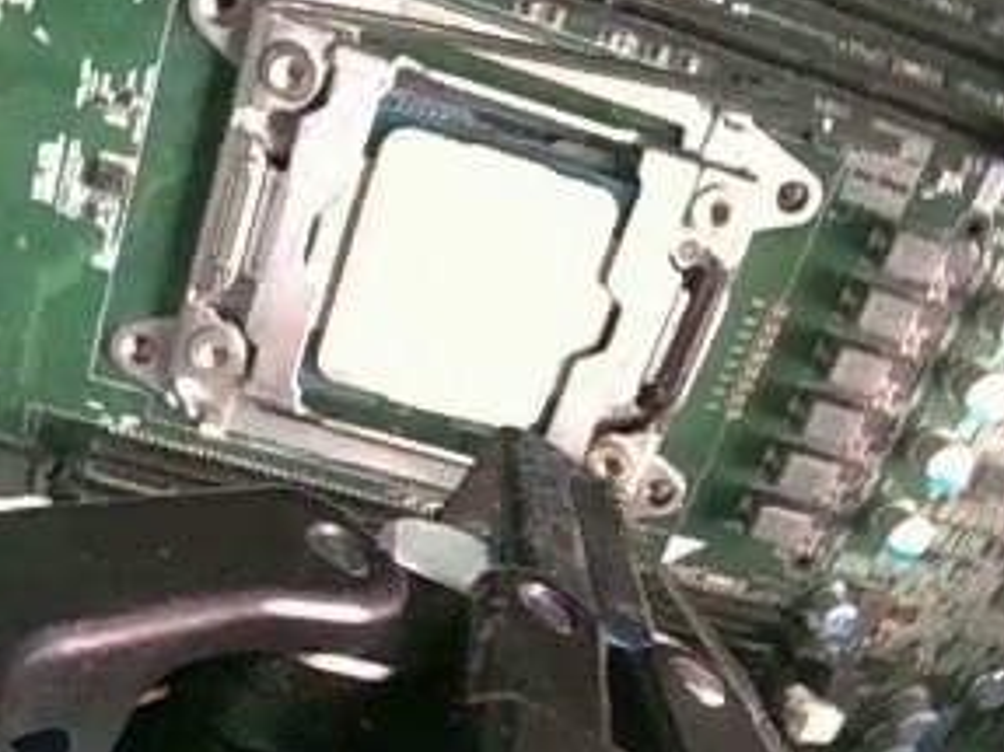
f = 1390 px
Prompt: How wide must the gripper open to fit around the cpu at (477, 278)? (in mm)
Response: 44 millimetres

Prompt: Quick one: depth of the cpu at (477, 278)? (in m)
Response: 0.222 metres

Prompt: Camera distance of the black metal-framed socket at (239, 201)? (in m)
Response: 0.215 metres

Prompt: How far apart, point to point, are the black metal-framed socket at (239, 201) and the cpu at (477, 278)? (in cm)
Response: 3.9 centimetres

